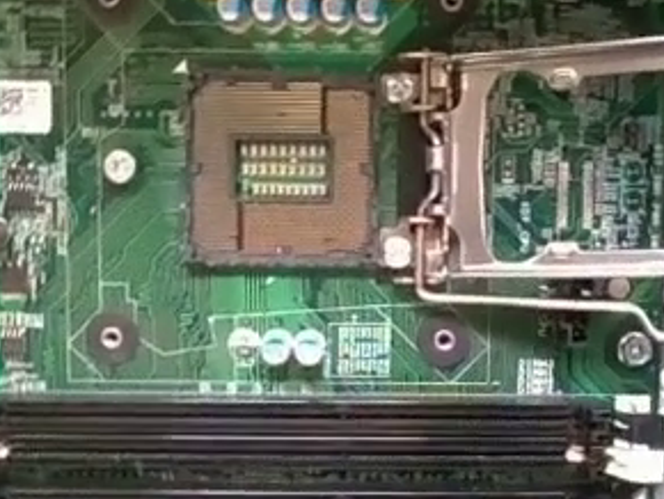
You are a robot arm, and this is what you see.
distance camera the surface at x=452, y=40 8.1 inches
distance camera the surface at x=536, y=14 8.1 inches
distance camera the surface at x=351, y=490 7.8 inches
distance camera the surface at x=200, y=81 7.9 inches
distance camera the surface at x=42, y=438 7.7 inches
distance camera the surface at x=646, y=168 8.1 inches
